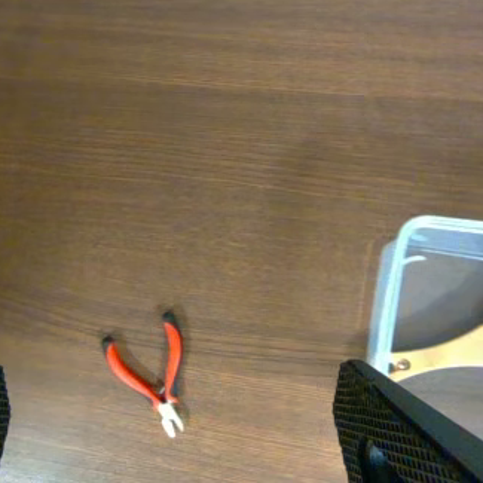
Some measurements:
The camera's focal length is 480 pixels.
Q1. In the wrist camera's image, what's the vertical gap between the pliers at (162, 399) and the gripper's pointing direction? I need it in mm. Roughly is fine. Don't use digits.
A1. two hundred eighty-five millimetres down

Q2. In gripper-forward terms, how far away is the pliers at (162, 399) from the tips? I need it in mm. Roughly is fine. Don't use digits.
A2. two hundred sixty-four millimetres

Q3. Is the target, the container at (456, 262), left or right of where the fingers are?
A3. right

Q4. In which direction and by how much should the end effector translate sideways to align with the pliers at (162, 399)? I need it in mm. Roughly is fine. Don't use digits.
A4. twelve millimetres to the left

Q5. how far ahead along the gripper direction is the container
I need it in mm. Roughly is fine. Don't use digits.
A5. two hundred ninety-nine millimetres

